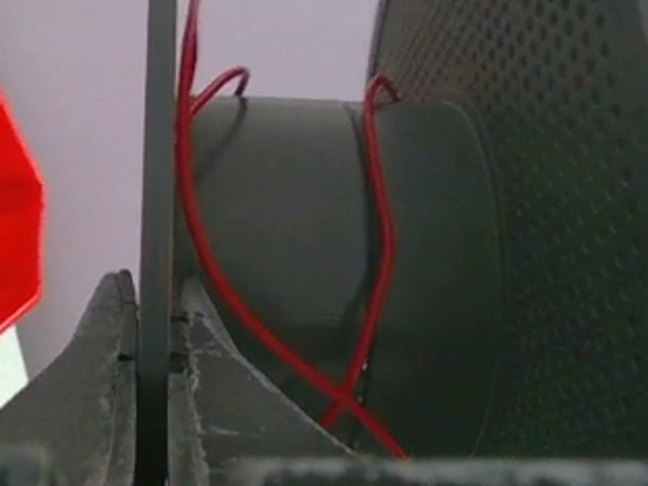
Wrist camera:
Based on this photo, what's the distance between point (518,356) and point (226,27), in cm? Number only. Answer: 76.5
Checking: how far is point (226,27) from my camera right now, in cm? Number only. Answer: 87.3
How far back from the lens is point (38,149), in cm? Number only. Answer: 86.2
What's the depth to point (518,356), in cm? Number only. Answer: 15.5
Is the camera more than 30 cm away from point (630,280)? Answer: No.
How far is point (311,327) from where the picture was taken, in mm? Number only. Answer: 167
